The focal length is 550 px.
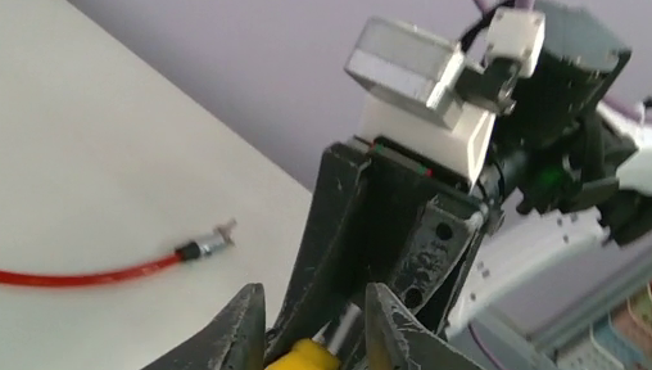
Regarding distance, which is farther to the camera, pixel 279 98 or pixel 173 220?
pixel 279 98

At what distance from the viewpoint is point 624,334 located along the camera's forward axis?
0.789 m

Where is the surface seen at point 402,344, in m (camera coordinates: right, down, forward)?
(0.014, 0.028, 0.096)

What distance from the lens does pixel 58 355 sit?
479 mm

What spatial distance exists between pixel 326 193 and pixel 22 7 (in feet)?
2.517

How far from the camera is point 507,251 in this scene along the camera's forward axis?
0.548 meters

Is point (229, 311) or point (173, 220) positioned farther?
point (173, 220)

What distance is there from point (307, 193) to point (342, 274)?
0.590 metres

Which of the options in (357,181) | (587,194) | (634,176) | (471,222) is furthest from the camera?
(634,176)

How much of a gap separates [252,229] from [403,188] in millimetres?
512

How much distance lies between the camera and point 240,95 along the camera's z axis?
0.904 meters

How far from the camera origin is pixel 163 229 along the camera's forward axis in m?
0.650

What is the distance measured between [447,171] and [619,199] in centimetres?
36.0

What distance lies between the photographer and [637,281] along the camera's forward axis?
30.52 inches

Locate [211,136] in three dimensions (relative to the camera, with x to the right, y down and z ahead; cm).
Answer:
(-17.1, -7.1, 83.2)

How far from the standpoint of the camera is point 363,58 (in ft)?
0.690

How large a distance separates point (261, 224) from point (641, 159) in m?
0.471

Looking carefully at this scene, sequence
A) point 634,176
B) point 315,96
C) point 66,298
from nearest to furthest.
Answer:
1. point 634,176
2. point 66,298
3. point 315,96

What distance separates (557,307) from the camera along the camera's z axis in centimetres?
85.7

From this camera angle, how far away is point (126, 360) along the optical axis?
50.9 cm

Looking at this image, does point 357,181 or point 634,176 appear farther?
point 634,176

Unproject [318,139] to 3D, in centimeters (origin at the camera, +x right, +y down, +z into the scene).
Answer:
(-1.1, -7.1, 89.1)

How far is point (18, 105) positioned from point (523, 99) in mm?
620
